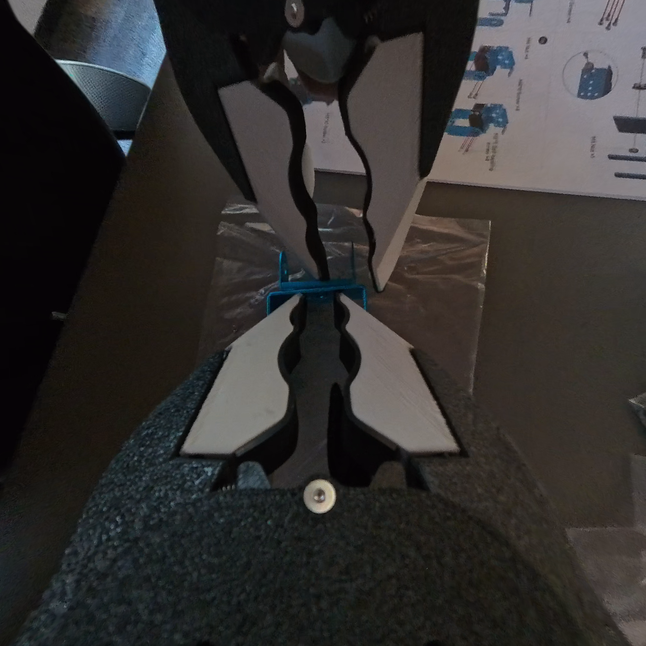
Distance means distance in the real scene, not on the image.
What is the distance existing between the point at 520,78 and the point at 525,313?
0.155 m

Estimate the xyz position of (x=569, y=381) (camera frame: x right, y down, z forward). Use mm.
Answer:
(148, 35, 162)

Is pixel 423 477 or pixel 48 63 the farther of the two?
pixel 48 63

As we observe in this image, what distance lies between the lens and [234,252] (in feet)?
0.606

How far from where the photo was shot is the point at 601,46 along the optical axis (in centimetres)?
17.5

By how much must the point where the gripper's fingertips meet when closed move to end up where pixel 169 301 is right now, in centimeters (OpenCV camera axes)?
(-10.4, 0.1, 3.3)

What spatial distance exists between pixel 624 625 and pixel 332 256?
26.3 centimetres

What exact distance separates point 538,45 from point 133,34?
1583 millimetres

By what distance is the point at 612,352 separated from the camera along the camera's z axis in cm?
16.2

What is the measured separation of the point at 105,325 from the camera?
18.7 cm

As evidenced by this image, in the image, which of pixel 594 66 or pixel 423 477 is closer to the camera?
pixel 423 477

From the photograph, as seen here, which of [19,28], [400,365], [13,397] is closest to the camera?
[400,365]

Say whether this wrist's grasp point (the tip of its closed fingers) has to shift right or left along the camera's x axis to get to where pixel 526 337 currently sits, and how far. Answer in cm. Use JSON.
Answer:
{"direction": "right", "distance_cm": 12.6}

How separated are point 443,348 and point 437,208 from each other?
9.1 centimetres

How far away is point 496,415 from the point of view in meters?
0.164

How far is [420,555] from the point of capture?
0.144 ft

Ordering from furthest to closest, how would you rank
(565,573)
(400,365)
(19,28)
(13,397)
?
(13,397) → (19,28) → (400,365) → (565,573)

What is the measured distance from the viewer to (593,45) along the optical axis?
0.574ft

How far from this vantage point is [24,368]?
19.5cm

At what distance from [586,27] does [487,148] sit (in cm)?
10.1

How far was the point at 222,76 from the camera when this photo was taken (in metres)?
0.093

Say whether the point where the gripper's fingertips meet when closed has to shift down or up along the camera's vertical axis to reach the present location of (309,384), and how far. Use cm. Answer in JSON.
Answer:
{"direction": "down", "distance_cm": 5.5}

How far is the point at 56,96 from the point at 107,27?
152.3cm

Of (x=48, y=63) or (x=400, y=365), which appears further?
(x=48, y=63)

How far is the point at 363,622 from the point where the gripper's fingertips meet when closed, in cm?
12.8

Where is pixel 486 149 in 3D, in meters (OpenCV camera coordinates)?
(0.106, -0.113, 0.177)

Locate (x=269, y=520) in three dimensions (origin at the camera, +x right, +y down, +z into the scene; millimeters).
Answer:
(-9, 35, 48)
